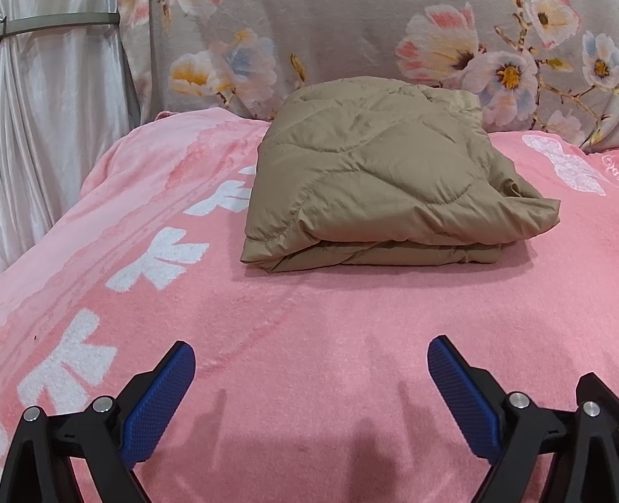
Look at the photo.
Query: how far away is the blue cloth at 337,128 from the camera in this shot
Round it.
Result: The camera can't see the blue cloth from here.
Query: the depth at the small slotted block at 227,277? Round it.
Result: This photo doesn't show any small slotted block.
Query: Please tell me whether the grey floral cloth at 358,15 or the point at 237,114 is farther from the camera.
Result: The point at 237,114.
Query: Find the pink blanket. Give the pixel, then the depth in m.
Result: 310,318, 0.20m
